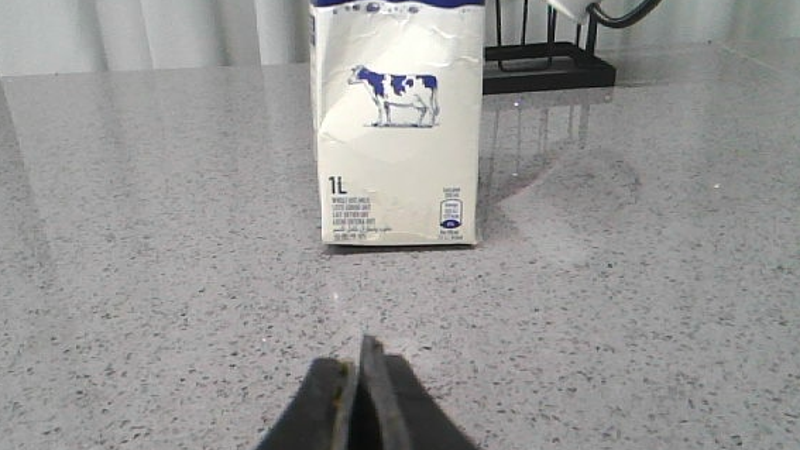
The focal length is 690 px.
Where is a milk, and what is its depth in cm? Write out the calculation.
Pixel: (398, 2)
Edge pixels: (312, 90), (480, 90)
Span in the image = 480 - 312 = 168 px
Physical span ≈ 7.2 cm
Depth = focal length * physical span / span in the image = 690 * 7.2 / 168 = 29.6 cm
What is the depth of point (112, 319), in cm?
29.2
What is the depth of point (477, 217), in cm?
36.3
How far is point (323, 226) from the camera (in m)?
0.324
